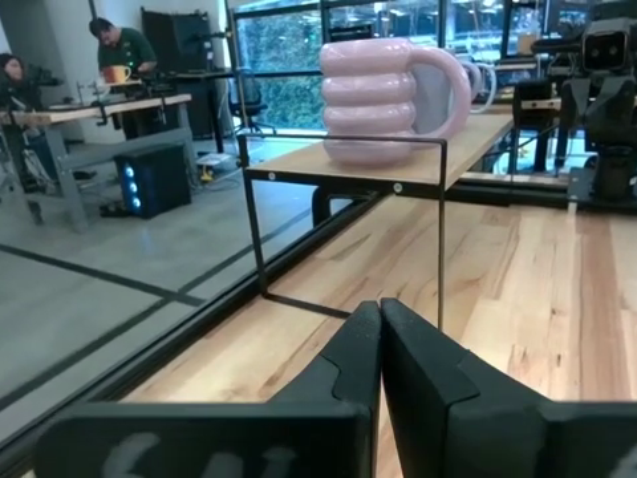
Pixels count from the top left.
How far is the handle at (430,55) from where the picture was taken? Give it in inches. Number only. 14.1
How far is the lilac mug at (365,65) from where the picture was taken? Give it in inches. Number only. 14.6
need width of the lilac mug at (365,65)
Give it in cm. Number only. 8.0
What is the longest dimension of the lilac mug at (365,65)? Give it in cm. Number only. 12.7
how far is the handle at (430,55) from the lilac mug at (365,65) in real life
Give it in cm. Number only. 5.5
